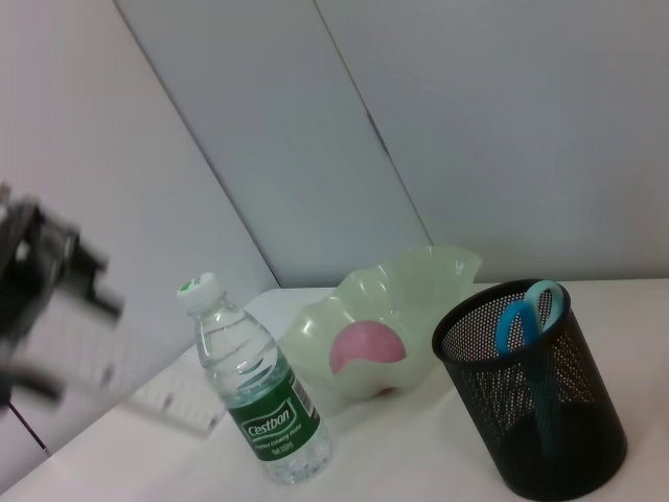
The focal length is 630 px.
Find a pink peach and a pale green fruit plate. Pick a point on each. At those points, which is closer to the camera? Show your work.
Pink peach: pixel (360, 349), depth ≈ 53.9 cm
Pale green fruit plate: pixel (418, 288), depth ≈ 65.9 cm
Comparison: 53.9 < 65.9
Closer to the camera: pink peach
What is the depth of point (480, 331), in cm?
40.5
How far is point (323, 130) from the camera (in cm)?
72.1
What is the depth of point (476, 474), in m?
0.418
